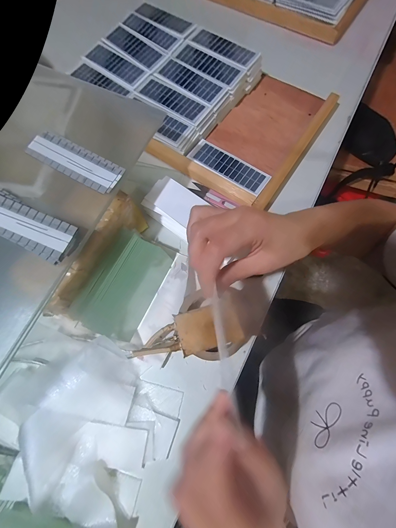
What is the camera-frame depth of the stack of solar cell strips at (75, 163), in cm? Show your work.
Edge pixels: (32, 140), (116, 183)
Actual span parallel to the image plane ≈ 11.8 cm
Span in pixels = √((116 − 32)² + (183 − 140)²) = 94 px
Focal length ≈ 230 px
Distance from the camera = focal length × actual span ÷ span in pixels = 230 × 11.8 ÷ 94 = 28.9 cm
